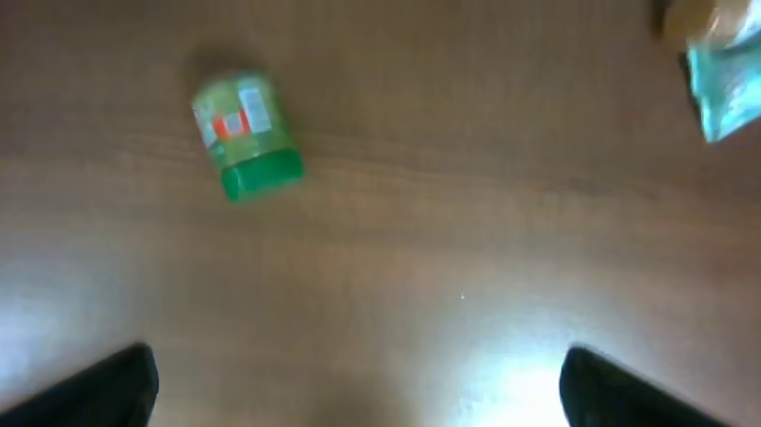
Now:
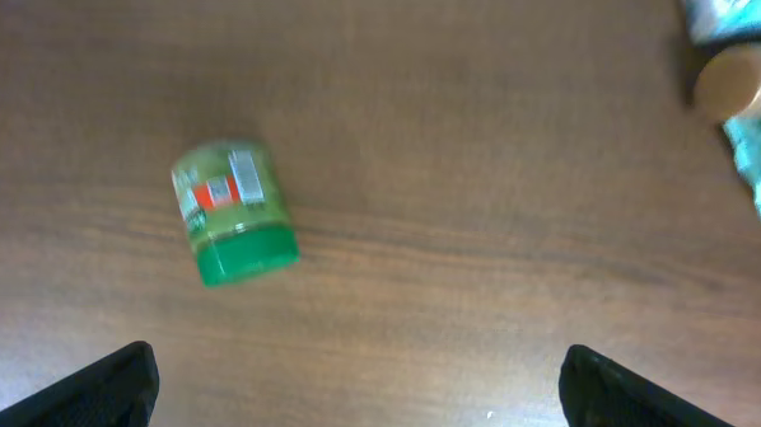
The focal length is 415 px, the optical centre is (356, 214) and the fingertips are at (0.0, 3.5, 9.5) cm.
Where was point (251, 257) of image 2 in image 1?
[265, 177]
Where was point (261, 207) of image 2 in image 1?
[270, 136]
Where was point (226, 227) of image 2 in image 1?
[242, 155]
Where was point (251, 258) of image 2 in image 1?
[265, 178]
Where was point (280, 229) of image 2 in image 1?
[288, 153]
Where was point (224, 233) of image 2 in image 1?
[241, 160]
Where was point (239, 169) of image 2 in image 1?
[249, 103]
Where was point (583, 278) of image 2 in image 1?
[546, 192]
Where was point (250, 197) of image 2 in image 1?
[259, 128]
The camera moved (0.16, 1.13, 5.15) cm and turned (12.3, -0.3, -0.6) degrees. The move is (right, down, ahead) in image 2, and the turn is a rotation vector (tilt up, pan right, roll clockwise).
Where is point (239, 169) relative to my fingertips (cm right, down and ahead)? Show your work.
Same point in image 1: (249, 103)
Lens distortion: small, but the parallax is too slight for a reliable depth
Depth ≈ 26.3 cm
Right of the camera = (x − centre x) × depth ÷ focal length = (239 − 356) × 26.3 ÷ 415 = -7.4 cm
Down from the camera = (y − centre y) × depth ÷ focal length = (169 − 214) × 26.3 ÷ 415 = -2.9 cm
From the fingertips = (right, down, depth) − fingertips = (-7.4, -2.9, 26.3) − (0.0, 3.5, 9.5) = (-7.4, -6.4, 16.8) cm
Between the fingers? no
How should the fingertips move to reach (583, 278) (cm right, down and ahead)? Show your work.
Same point in image 1: (546, 192)
Lens distortion: small
With the camera's turn undone = (546, 192) rotated by (-12.3, 0.3, 0.6) degrees = (551, 284)
Disparity in x = 551 − 583 = -32 px
Pixels from centre = 551 − 356 = 195 px
Depth = (focal length × move right − pixels from centre × move ahead) ÷ disparity = (415 × 0.16 − 195 × 5.15) ÷ (-32) = (66.4 − 1004.25) ÷ (-32) = -937.85 ÷ (-32) = 29.3 cm
Right of the camera ≈ 16.2 cm
Down from the camera ≈ 4.6 cm
From the fingertips = (right, down, depth) − fingertips = (16.2, 4.6, 29.3) − (0.0, 3.5, 9.5) = (16.2, 1.1, 19.8) cm
Between the fingers? no
